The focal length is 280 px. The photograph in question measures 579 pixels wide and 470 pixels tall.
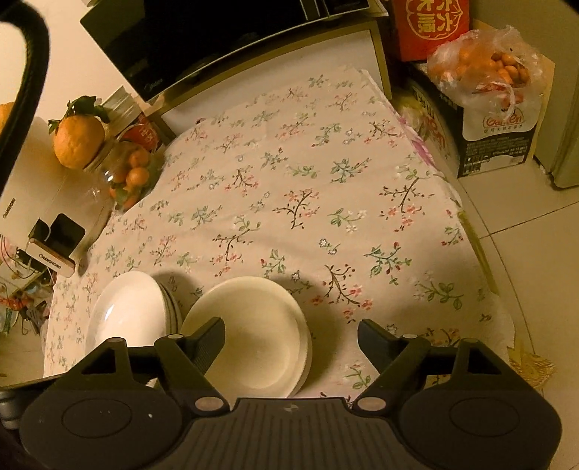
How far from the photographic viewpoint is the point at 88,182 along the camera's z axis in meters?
0.416

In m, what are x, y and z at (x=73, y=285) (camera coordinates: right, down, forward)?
(-0.418, 0.088, 0.406)

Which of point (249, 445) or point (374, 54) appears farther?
point (374, 54)

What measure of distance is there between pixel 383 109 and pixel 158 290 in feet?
1.132

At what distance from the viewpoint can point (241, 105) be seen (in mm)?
473

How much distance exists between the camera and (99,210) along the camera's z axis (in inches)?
17.22

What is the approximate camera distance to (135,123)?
419 millimetres

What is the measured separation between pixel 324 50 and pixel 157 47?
0.288 meters

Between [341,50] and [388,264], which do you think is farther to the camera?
[341,50]

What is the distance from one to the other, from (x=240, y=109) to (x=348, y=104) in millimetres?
205

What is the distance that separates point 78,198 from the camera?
39.3 centimetres

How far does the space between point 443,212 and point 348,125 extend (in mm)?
175

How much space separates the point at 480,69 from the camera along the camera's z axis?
1.222ft

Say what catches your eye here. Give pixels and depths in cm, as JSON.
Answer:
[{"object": "white plates", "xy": [126, 311], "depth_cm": 28.1}, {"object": "floral tablecloth", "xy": [327, 202], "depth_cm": 28.5}]

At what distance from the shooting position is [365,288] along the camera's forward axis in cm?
22.3

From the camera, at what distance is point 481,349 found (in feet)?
0.222

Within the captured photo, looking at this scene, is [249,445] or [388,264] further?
[388,264]

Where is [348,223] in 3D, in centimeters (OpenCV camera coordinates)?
(5.7, -1.2, 26.3)
